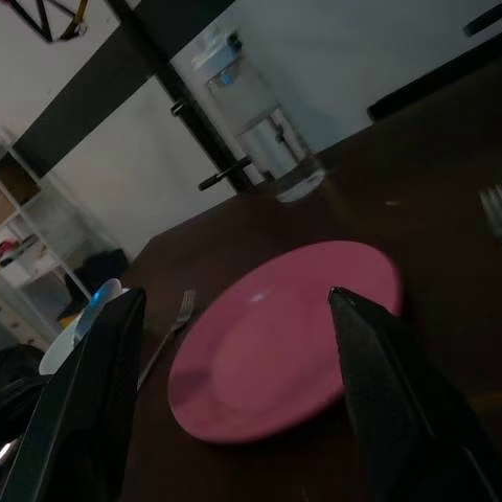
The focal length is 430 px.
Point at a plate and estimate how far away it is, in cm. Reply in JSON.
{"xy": [255, 370], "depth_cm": 31.7}
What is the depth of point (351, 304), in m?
0.097
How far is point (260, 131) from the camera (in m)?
0.521
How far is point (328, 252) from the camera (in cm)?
35.9
